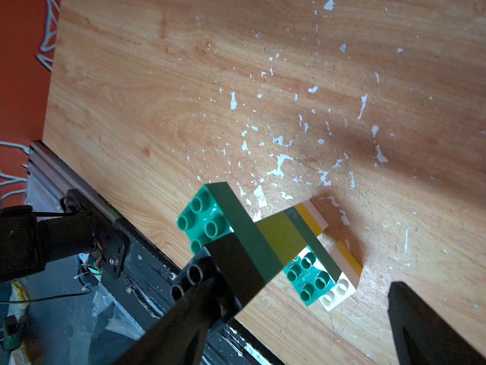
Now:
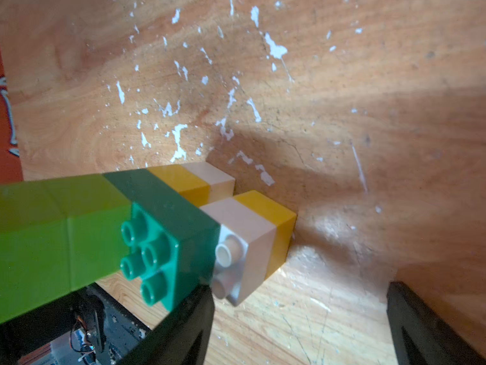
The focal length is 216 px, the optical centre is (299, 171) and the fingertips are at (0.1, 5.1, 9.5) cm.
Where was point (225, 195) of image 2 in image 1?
[323, 227]
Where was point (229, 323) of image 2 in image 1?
[277, 292]
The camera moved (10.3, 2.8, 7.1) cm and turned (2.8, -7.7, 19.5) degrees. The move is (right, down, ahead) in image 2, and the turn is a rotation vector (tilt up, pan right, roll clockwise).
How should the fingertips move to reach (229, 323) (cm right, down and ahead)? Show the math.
Match in image 1: (277, 292)
Lens distortion: small
Without the rotation = (277, 292) rotated by (-2.8, 7.7, -19.5) degrees = (350, 303)
Shift in x = 350 - 229 = 121 px
Pixels from centre = 350 - 299 = 51 px
Depth = (focal length * move right - pixels from centre * move ahead) / shift = (216 * 10.3 - 51 * 7.1) / 121 = (2224.8 - 362.1) / 121 = 1862.7 / 121 = 15.4 cm
Right of the camera: about -5.0 cm
Down from the camera: about 10.1 cm
From the fingertips = (right, down, depth) - fingertips = (-5.0, 10.1, 15.4) - (0.1, 5.1, 9.5) = (-5.1, 5.0, 5.9) cm
Is that point where the fingertips would close? no
